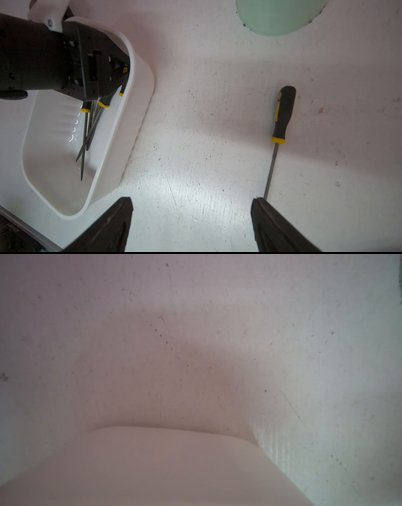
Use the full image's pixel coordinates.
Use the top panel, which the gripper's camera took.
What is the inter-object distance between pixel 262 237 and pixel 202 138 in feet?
0.437

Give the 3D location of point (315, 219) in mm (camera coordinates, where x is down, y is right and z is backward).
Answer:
(101, 141, -164)

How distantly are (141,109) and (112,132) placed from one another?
55mm

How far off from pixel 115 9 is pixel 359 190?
435 mm

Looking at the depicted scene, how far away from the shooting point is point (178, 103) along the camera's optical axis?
0.715ft

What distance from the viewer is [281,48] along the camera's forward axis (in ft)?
0.591

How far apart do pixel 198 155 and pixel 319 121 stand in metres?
0.155

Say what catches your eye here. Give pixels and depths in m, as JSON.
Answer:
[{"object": "loose file", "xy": [283, 113], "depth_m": 0.161}]

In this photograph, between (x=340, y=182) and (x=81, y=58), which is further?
(x=340, y=182)

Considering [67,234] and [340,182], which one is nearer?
[340,182]

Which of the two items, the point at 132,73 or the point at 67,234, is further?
the point at 67,234

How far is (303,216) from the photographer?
0.168 meters

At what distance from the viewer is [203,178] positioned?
0.203 m

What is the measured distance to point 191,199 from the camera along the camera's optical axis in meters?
0.208

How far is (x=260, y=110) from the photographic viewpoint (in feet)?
0.605

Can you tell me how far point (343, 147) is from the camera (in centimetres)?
16.0

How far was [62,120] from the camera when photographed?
267 millimetres

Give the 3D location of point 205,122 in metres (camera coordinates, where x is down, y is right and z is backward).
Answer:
(-0.005, 0.015, -0.205)
